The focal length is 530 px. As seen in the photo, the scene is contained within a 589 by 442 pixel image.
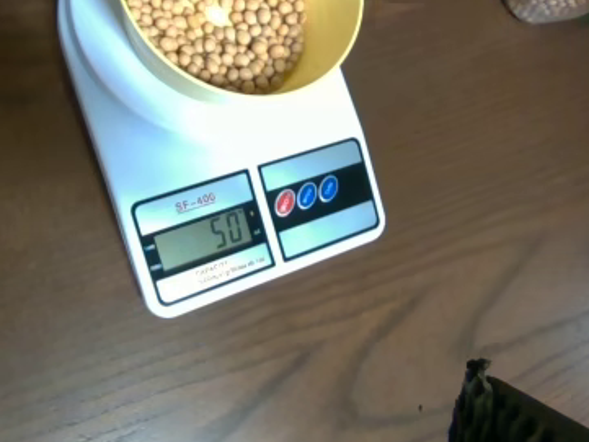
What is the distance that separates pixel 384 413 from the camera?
0.329 m

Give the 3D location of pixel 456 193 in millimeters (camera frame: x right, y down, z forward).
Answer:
(106, -19, 375)

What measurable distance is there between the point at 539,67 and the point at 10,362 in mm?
413

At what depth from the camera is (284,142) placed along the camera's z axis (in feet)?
0.975

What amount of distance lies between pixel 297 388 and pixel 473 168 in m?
0.194

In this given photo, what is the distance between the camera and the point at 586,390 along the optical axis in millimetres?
401

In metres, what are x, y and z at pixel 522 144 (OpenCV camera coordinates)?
(0.161, -0.055, 0.408)

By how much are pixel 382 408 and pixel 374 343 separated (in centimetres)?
3.9

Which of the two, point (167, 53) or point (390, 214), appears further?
point (390, 214)

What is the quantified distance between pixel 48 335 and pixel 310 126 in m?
0.181

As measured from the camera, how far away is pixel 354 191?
31.8 centimetres

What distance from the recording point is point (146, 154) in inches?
10.28

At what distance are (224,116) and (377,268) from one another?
140mm

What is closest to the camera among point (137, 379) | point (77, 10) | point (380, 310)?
point (77, 10)

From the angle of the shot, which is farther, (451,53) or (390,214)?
(451,53)

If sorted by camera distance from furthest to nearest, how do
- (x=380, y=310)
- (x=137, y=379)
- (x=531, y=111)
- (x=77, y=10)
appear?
(x=531, y=111), (x=380, y=310), (x=137, y=379), (x=77, y=10)

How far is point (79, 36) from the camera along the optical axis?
241mm

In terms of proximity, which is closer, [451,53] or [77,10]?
[77,10]

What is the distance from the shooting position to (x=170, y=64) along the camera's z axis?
0.697 feet

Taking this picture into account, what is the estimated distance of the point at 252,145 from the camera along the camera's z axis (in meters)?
0.288

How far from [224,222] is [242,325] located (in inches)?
2.38

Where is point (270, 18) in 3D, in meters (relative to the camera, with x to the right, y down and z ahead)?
(-0.013, -0.104, 0.273)

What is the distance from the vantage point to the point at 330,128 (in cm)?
31.2
